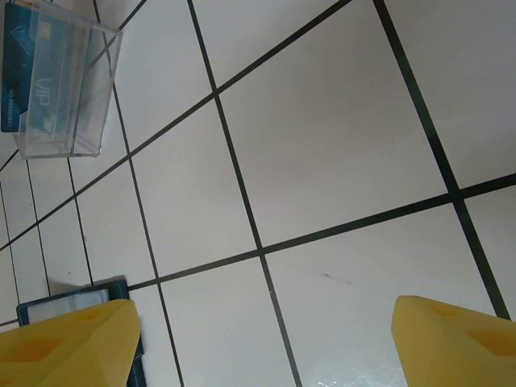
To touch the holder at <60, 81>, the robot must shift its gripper 0.157 m left, 0.043 m up and 0.192 m forward.
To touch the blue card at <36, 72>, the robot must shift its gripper 0.164 m left, 0.051 m up and 0.177 m forward.
